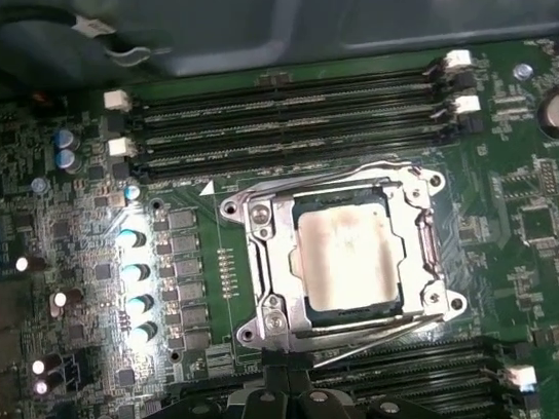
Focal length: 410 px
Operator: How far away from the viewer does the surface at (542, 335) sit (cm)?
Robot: 18.8
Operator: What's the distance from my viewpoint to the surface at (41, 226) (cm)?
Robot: 17.6
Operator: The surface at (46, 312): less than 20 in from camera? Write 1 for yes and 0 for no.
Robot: 1
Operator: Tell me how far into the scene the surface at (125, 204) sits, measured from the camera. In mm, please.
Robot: 179
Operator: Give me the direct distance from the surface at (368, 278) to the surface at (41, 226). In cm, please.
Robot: 14.6
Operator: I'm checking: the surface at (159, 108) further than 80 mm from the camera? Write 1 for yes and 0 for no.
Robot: 1
